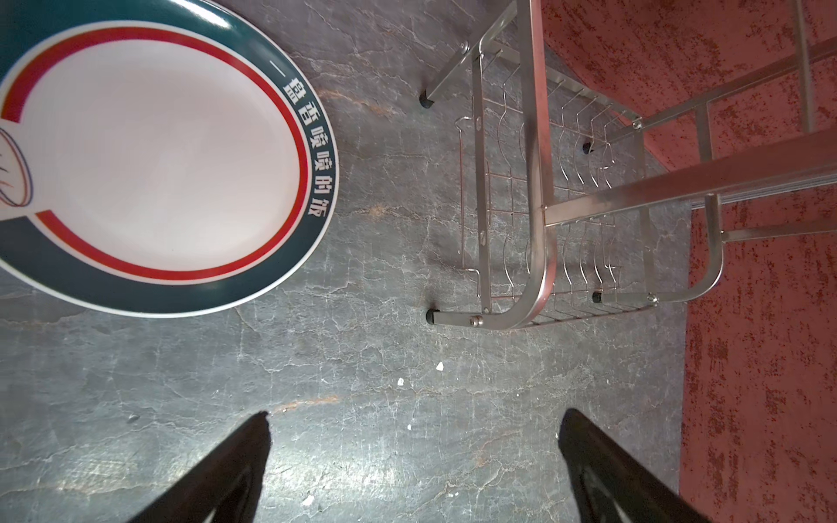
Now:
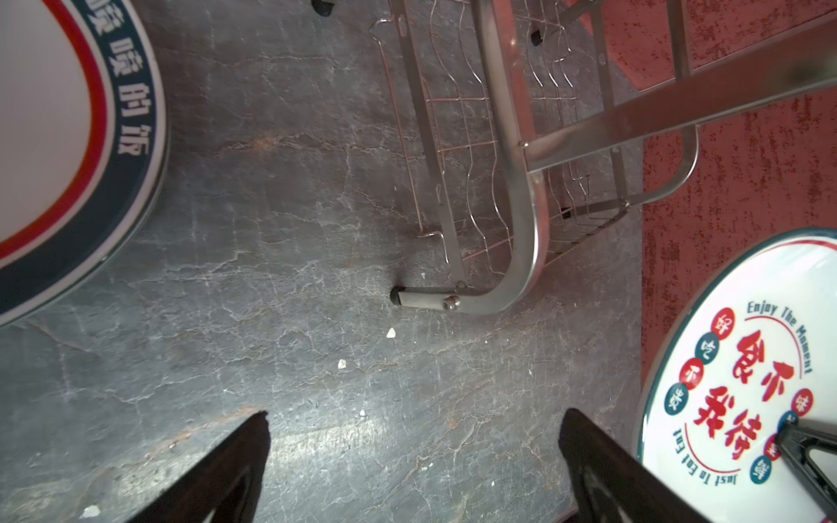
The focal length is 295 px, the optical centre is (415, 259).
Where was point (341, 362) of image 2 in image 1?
[400, 380]
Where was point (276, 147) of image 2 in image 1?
[383, 214]
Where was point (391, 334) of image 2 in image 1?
[440, 367]
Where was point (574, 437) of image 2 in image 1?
on the gripper
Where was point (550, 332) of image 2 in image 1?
[580, 402]
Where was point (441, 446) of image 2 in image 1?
[467, 479]
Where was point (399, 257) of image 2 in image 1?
[454, 306]
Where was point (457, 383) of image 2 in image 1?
[488, 426]
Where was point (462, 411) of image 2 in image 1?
[489, 453]
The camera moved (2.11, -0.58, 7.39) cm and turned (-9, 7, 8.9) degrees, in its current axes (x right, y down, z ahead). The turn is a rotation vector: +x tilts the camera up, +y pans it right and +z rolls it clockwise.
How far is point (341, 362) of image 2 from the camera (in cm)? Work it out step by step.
In image 1: (400, 380)
Lens distortion: small
Corrected for the turn = (400, 380) rotated by (9, -7, -8.9) degrees = (380, 333)
Disparity in x = 380 − 341 = 39 px
Pixels from centre = 380 − 415 = -35 px
Depth = (focal length × move right − pixels from centre × move ahead) ÷ disparity = (295 × 2.11 − (-35) × 7.39) ÷ 39 = (622.45 − (-258.65)) ÷ 39 = 881.1 ÷ 39 = 22.6 cm
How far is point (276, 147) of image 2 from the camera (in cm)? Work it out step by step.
In image 1: (383, 214)
Lens distortion: small
Corrected for the turn = (383, 214) rotated by (9, -7, -8.9) degrees = (333, 172)
Disparity in x = 333 − 276 = 57 px
Pixels from centre = 333 − 415 = -82 px
Depth = (focal length × move right − pixels from centre × move ahead) ÷ disparity = (295 × 2.11 − (-82) × 7.39) ÷ 57 = (622.45 − (-605.98)) ÷ 57 = 1228.43 ÷ 57 = 21.6 cm
